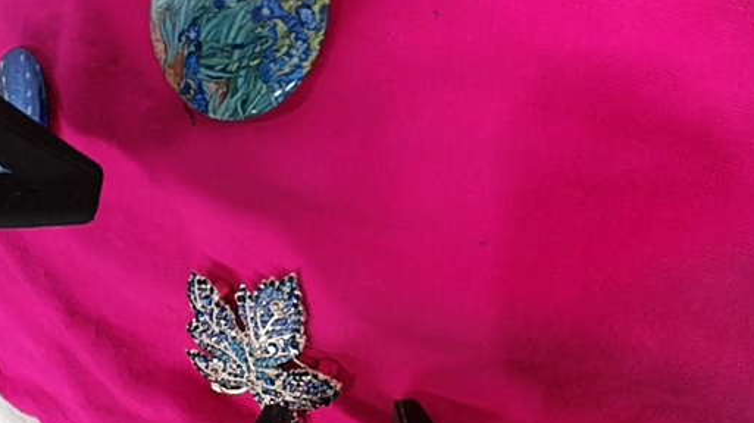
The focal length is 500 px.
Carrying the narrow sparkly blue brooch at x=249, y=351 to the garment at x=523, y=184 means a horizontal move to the right in the frame.
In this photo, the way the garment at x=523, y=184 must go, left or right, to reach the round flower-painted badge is left.
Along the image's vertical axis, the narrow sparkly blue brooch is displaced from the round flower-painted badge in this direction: down.
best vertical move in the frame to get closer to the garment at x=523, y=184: up
